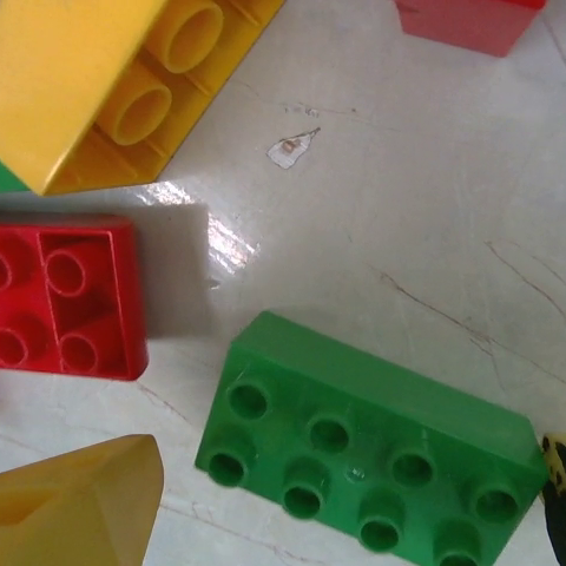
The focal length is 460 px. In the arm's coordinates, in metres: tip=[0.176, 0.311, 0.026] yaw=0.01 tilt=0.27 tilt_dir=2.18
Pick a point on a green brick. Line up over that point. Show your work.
Green brick: pixel (369, 454)
Where the gripper would land: (347, 459)
Gap right in the picture ≈ 0.005 m
Gap up in the picture ≈ 0.004 m
Picture right, in the arm's axes = (cos(yaw), sin(yaw)) = (cos(0.01), sin(0.01)) = (1.000, 0.010)
Picture up, in the arm's axes = (-sin(yaw), cos(yaw)) = (-0.010, 1.000)
Move = gap right * picture right + gap up * picture up = 0.005 * (1.000, 0.010) + 0.004 * (-0.010, 1.000) = (0.005, 0.004) m
Target = tip + move = (0.176, 0.311) + (0.005, 0.004) = (0.181, 0.315) m
Distance to move = sqrt(0.005^2 + 0.004^2) = 0.006 m
Lined up before the move (within 0.02 m)? 0.006 < 0.02, so yes
